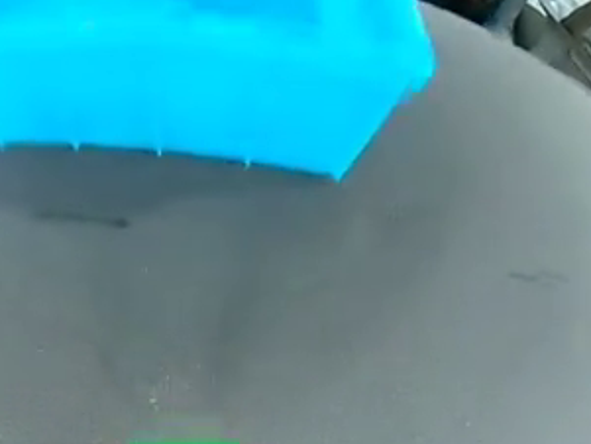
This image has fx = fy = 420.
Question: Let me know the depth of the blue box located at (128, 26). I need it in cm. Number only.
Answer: 9.3

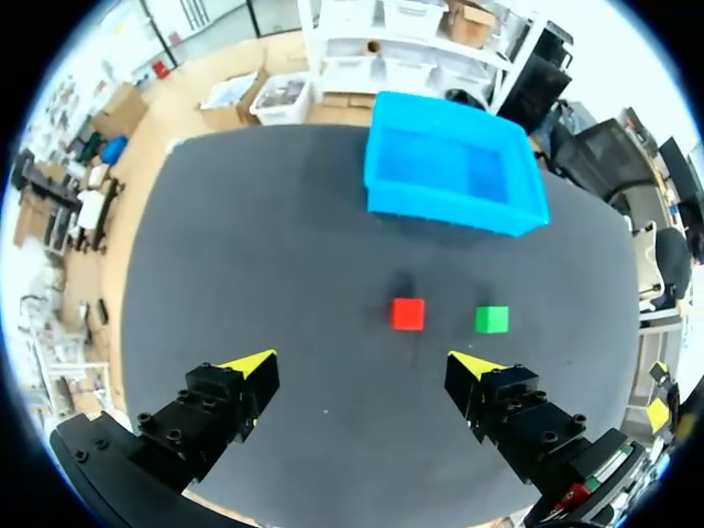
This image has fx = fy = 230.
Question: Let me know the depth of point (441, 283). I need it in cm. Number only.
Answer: 26.5

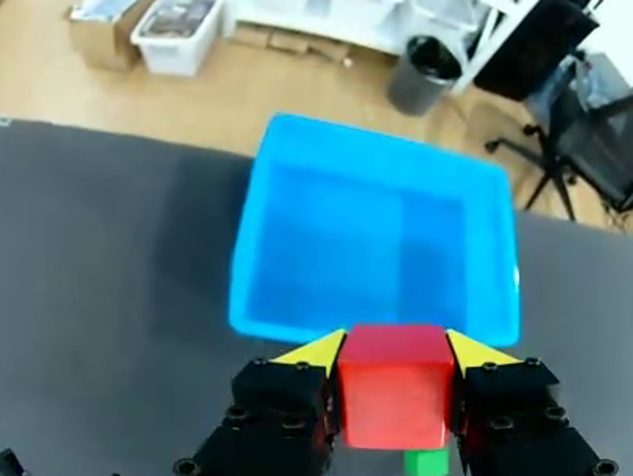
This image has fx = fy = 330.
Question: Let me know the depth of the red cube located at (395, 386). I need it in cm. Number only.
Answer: 8.8

